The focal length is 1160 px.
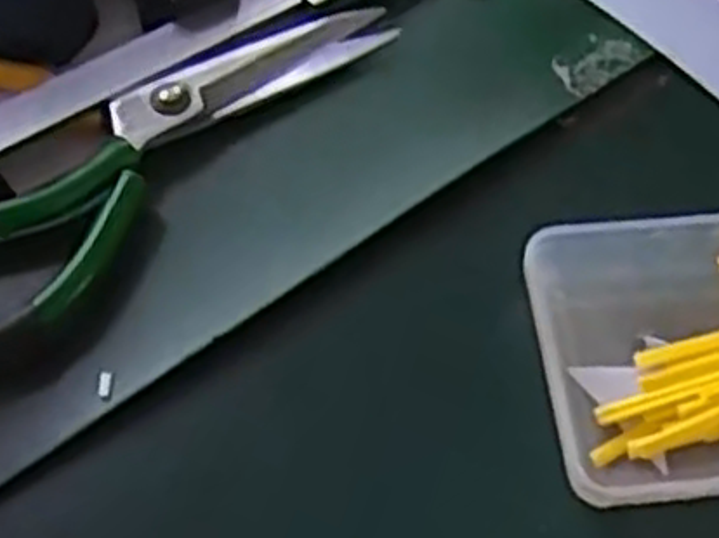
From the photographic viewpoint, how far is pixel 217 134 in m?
0.356

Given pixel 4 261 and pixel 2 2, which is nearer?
pixel 4 261

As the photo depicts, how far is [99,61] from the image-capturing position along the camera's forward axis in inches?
14.22

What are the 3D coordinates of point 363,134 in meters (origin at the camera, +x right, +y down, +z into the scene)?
(0.001, -0.041, 0.357)

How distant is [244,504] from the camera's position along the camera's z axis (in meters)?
0.287

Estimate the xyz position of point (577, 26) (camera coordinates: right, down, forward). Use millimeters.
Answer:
(72, -80, 383)

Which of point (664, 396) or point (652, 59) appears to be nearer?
point (664, 396)

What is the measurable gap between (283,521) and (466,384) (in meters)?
0.065

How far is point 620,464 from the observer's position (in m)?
0.301

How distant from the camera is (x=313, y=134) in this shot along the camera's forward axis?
358 mm

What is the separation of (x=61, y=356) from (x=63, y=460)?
31 mm

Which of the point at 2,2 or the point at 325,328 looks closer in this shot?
the point at 325,328

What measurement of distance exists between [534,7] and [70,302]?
181 mm

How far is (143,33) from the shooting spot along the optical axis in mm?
373

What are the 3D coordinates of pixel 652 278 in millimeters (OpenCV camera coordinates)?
(83, 3, 330)

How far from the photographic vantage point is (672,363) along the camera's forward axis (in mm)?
313

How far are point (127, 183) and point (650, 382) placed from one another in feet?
0.520

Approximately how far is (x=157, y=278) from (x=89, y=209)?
2.9 centimetres

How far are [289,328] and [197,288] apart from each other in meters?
0.030

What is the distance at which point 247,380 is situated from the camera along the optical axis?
1.004 ft

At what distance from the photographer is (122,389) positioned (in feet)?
1.013
